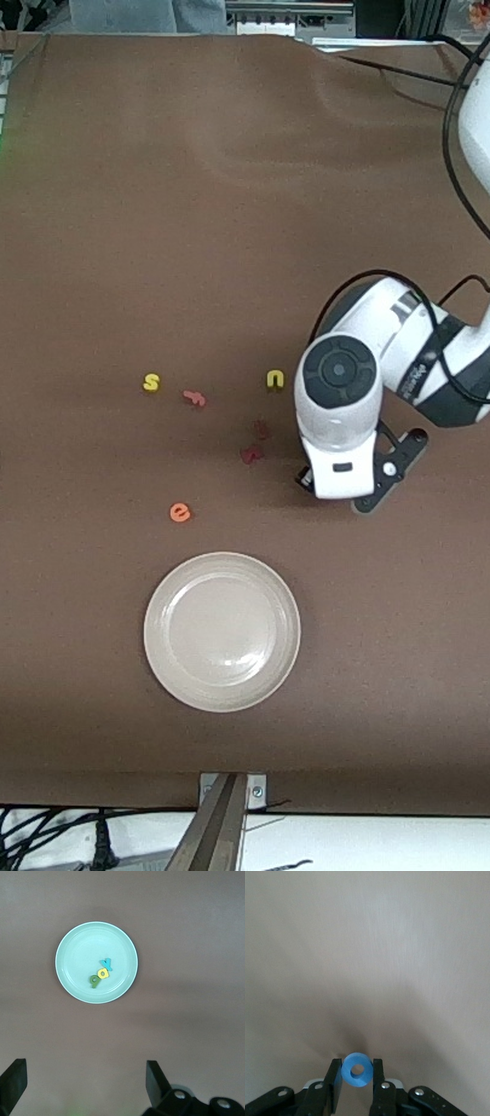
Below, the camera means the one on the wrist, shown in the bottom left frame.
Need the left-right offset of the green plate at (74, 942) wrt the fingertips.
5.1 cm to the left
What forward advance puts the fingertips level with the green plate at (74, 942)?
about 34.9 cm
